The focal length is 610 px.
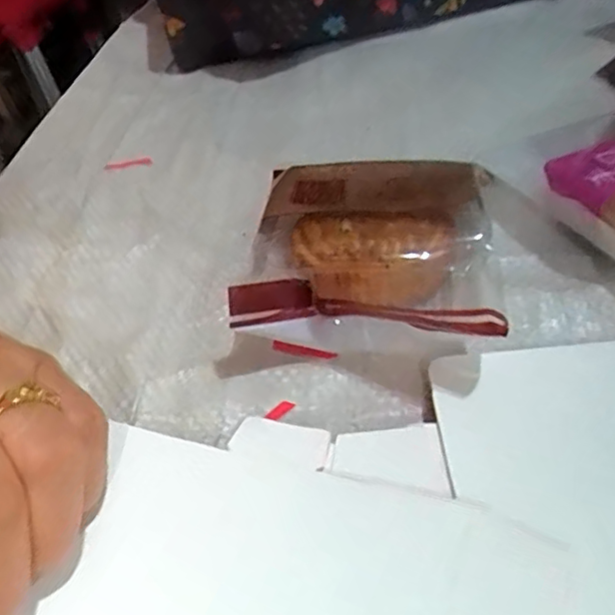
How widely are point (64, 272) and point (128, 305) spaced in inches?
1.52

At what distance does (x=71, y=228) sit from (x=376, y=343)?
0.572ft

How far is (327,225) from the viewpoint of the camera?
0.809 feet

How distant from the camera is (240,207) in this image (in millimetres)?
319

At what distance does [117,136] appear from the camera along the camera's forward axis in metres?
0.375

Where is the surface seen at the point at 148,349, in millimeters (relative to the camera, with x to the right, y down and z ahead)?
(-65, 17, 251)

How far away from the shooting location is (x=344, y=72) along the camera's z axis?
41.4cm

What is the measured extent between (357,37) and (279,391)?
33.0 cm

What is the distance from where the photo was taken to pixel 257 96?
409 mm

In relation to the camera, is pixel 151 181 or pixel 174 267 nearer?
pixel 174 267

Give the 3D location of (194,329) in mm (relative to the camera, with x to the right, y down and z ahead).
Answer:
(-48, 10, 261)

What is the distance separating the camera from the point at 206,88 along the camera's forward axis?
421mm

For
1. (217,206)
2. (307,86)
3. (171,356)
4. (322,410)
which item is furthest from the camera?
(307,86)

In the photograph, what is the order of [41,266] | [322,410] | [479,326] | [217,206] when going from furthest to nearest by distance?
[217,206]
[41,266]
[322,410]
[479,326]

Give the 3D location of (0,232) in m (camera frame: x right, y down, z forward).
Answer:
(-0.152, -0.037, 0.304)

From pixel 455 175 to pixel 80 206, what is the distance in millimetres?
194

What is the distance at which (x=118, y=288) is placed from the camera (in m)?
0.278

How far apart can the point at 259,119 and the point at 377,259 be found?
20.0 centimetres

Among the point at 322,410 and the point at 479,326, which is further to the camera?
the point at 322,410

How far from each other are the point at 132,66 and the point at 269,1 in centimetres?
12.0

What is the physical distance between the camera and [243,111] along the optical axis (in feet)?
1.304

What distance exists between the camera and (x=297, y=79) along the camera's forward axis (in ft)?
1.360

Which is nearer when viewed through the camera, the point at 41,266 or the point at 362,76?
the point at 41,266
